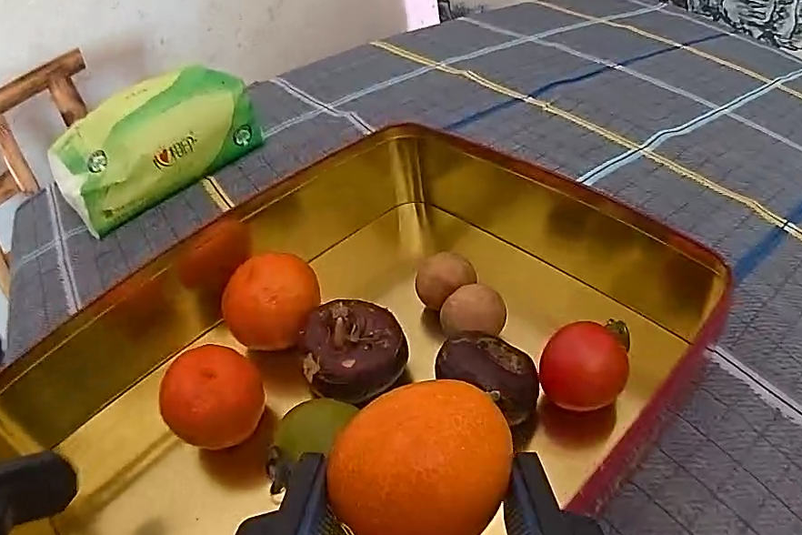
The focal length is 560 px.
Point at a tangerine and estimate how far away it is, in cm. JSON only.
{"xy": [212, 395], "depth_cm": 18.2}
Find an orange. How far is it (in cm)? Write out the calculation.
Pixel: (420, 471)
Edge pixels: (347, 529), (500, 412)
Apparent size = √((500 − 347)² + (529 − 412)²) = 193 px
Actual size ≈ 3.8 cm
Depth = focal length × actual size / apparent size = 560 × 3.8 / 193 = 11.0 cm
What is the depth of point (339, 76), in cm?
44.1
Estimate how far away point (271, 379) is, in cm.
22.1
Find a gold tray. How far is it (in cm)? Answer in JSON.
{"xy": [648, 245], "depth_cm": 19.4}
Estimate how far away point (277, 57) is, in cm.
94.6
